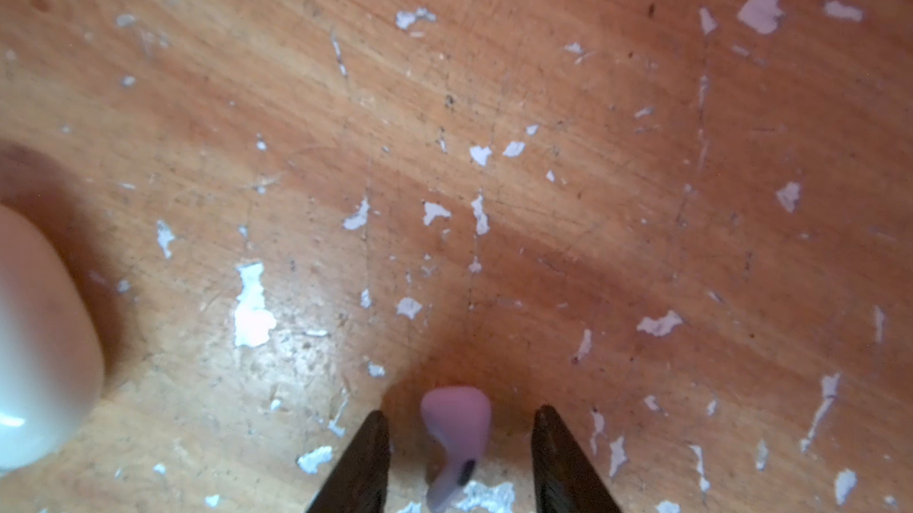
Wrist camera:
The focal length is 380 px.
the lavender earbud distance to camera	9.6 centimetres
